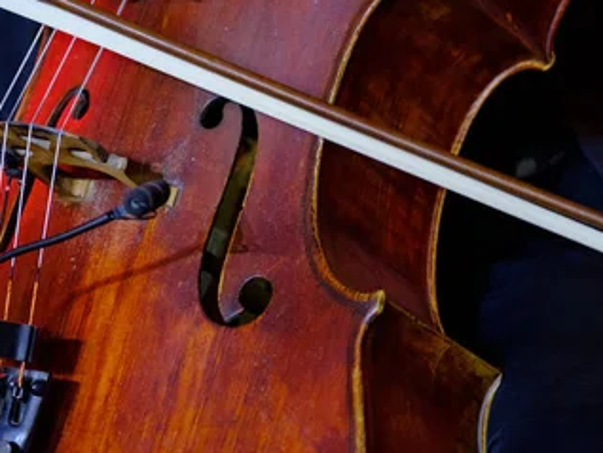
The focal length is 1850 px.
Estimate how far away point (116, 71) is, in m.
1.14
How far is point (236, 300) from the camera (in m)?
1.04
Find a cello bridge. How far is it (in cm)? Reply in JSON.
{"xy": [63, 156], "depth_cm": 107.3}
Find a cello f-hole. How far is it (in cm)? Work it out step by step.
Pixel: (230, 226)
Opposite edges: (228, 101), (230, 325)
Size in pixels = sqrt((230 - 228)^2 + (325 - 101)^2) = 224 px
True size: about 12.8 cm
Distance from the camera = focal length * true size / size in pixels = 1850 * 12.8 / 224 = 105.7 cm
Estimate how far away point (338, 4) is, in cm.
112.1
